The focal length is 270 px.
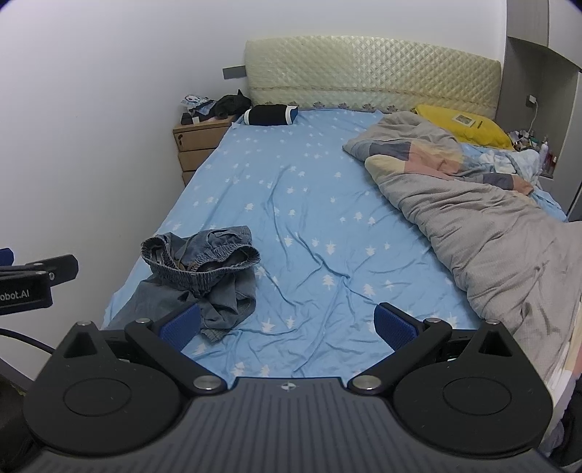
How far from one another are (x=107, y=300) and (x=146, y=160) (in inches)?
30.60

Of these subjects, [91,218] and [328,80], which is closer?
[91,218]

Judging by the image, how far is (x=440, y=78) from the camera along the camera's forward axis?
49.84 inches

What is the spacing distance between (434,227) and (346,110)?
1168 mm

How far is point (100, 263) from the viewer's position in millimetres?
1029

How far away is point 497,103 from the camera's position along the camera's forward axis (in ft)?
4.054

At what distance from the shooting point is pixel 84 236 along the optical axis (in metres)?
0.924

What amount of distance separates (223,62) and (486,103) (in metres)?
1.771

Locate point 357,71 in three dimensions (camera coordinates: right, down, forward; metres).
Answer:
(0.391, -0.997, 1.376)

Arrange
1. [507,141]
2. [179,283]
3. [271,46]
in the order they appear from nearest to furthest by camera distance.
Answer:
1. [179,283]
2. [507,141]
3. [271,46]

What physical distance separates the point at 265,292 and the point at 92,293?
923 millimetres

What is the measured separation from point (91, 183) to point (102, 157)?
0.443ft

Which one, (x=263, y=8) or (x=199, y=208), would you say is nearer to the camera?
(x=199, y=208)

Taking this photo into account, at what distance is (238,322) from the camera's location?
0.574 m

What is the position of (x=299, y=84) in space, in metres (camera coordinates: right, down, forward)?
(0.044, -0.954, 1.492)

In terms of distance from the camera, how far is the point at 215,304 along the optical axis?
57.5cm

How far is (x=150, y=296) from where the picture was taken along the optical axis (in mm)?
569

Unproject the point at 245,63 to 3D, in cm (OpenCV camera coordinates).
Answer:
(-30.0, -111.6, 146.2)

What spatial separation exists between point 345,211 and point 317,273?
10.13 inches

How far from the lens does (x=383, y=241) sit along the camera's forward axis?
73.0 cm

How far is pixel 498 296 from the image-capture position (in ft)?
1.475

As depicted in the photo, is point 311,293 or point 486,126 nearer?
point 311,293

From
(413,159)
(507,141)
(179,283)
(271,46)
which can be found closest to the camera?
(179,283)
